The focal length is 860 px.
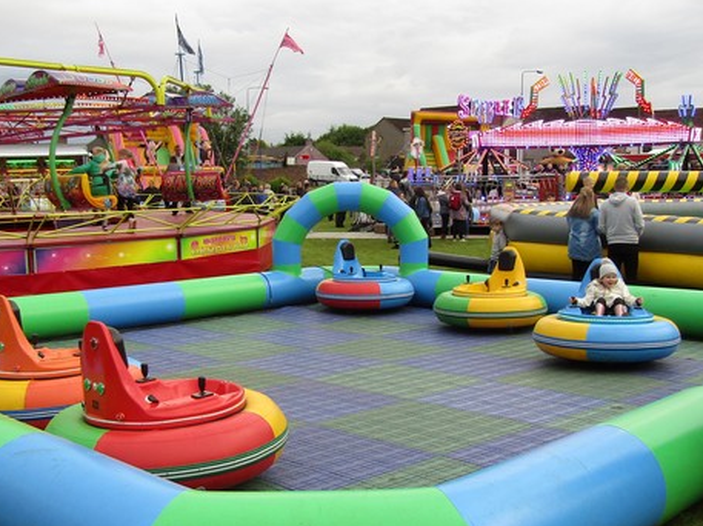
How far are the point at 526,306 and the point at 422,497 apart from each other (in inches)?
199

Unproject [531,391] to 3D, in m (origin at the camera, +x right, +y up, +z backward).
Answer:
(1.22, -0.87, -5.82)

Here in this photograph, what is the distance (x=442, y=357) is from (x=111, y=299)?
3.40 m

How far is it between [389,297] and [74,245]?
4.29 meters

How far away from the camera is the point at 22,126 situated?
17.3 meters

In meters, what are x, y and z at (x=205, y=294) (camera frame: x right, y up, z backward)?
(-1.52, -0.33, -8.99)

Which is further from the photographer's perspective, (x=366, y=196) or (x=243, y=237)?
(x=243, y=237)

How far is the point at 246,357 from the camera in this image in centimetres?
721

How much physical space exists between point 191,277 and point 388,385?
21.4 ft

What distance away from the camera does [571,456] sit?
3.36 m

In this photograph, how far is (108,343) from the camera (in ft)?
12.7

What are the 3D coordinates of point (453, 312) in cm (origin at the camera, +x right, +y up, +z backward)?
(93, -46, -789)

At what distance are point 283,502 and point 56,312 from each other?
5654mm

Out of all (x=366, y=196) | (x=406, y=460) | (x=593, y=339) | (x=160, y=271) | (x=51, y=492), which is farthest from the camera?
(x=160, y=271)

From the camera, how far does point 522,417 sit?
5188 millimetres

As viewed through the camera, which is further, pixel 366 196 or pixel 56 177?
pixel 56 177

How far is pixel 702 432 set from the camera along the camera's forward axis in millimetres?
3837

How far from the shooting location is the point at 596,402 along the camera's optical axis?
5.53 m

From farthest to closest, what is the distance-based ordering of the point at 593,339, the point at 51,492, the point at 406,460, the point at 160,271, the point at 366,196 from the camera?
the point at 160,271
the point at 366,196
the point at 593,339
the point at 406,460
the point at 51,492

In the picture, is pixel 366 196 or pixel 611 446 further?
pixel 366 196

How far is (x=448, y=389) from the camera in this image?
593cm

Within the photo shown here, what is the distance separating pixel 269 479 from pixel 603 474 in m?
1.66

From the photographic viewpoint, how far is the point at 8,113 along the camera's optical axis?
14912 mm
